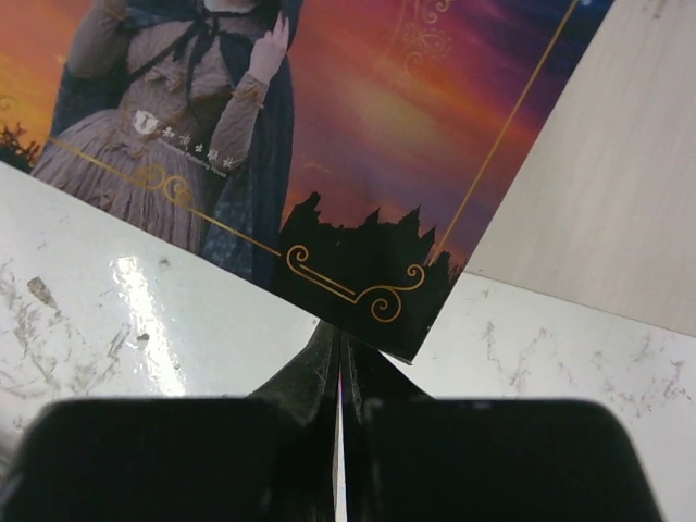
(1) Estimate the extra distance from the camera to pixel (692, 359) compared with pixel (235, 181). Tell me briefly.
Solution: Around 15.2 cm, I think.
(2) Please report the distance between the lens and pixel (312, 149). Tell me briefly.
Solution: Close to 9.9 cm.
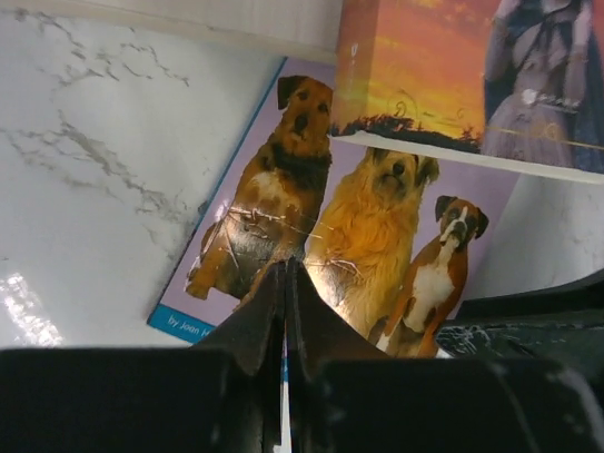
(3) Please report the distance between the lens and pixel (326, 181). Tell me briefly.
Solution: Close to 22.1 cm.
